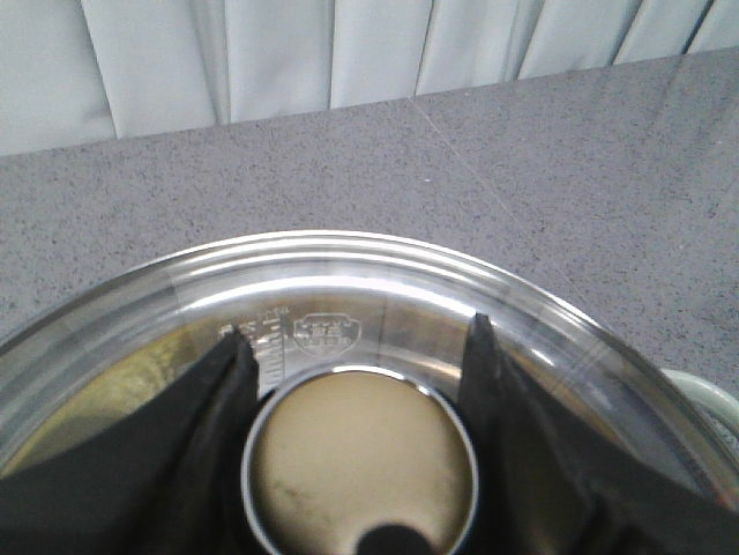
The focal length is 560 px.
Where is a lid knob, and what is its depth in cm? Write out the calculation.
Pixel: (359, 464)
Edge pixels: (243, 460), (476, 460)
Size in the image = 476 - 243 = 233 px
Physical size ≈ 4.0 cm
Distance = focal length · physical size / size in the image = 560 · 4.0 / 233 = 9.6 cm
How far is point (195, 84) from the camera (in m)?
0.472
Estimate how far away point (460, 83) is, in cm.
59.6
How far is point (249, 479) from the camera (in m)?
0.095
